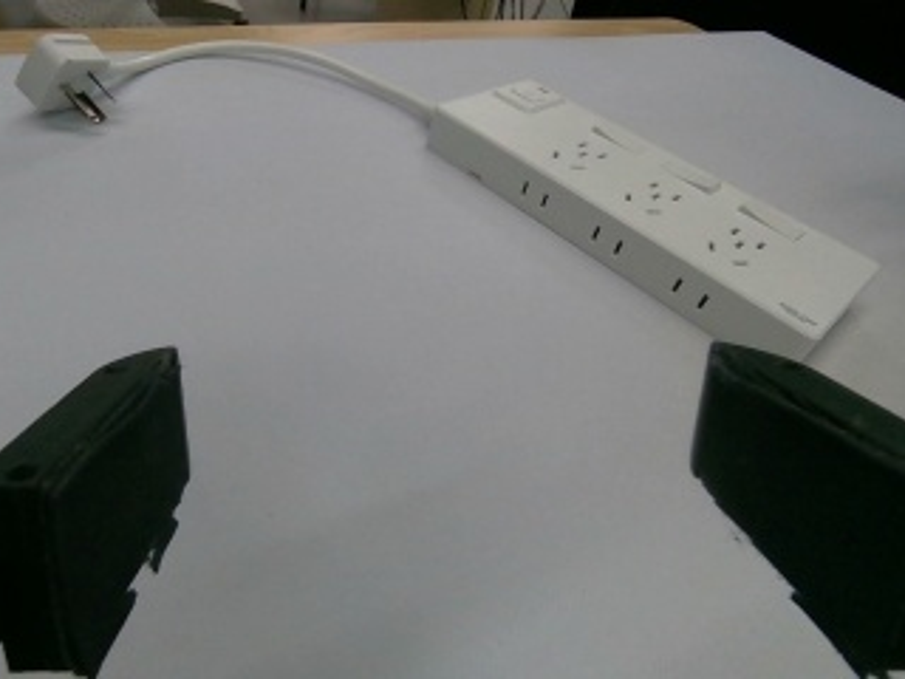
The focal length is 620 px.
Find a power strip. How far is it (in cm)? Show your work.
Location: (654, 207)
Edges: (436, 107), (835, 321)
Apparent span = sqrt((835 - 436)^2 + (321 - 107)^2) = 453 px
True span: about 21.1 cm
Depth = focal length * true span / apparent span = 620 * 21.1 / 453 = 28.9 cm
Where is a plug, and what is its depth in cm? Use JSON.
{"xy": [63, 74], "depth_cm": 30.0}
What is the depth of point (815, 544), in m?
0.072
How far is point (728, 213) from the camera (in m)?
0.294
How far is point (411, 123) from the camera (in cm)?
36.9
